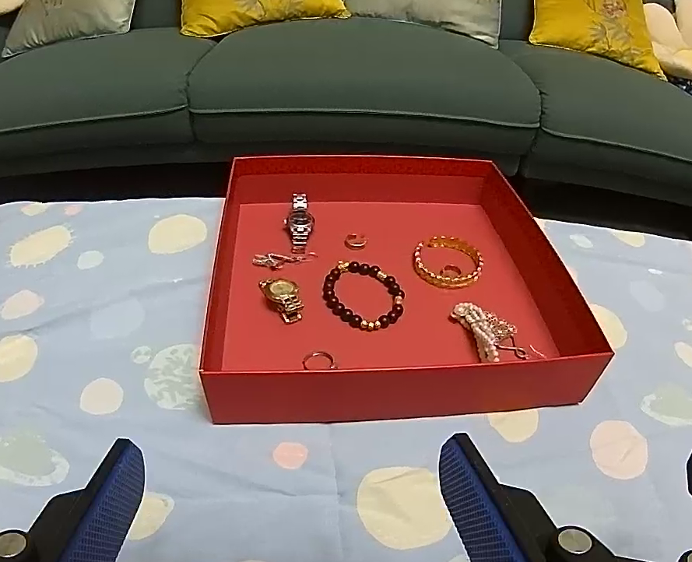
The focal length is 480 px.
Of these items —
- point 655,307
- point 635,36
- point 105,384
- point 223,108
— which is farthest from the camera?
point 635,36

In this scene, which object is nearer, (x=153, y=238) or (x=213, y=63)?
(x=153, y=238)

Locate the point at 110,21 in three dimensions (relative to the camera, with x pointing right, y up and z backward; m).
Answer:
(-0.587, 0.695, -1.018)

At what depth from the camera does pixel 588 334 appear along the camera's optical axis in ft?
0.93

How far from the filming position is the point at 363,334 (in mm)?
324

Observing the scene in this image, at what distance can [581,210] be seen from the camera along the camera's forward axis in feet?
3.84

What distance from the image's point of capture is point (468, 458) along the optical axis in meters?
0.10

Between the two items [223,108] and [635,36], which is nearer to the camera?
[223,108]

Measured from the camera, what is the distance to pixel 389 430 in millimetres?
268

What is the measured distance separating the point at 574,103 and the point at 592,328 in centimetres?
79.8

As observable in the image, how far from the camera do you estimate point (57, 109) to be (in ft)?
2.71

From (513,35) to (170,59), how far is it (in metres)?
0.91

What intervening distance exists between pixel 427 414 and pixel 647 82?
119.2 centimetres

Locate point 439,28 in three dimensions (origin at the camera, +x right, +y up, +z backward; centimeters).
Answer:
(25.4, 65.3, -111.3)

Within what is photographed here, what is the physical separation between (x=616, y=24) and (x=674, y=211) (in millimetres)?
565

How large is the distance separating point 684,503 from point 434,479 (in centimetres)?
17.7

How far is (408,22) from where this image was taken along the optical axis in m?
1.10

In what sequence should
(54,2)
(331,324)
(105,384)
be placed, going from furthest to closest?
(54,2) > (331,324) > (105,384)

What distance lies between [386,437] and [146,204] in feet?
1.04

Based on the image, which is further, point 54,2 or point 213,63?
point 54,2

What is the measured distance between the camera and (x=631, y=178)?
954 millimetres

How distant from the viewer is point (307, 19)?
1078 millimetres

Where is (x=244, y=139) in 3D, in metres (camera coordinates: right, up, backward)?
(-0.193, 0.280, -0.907)
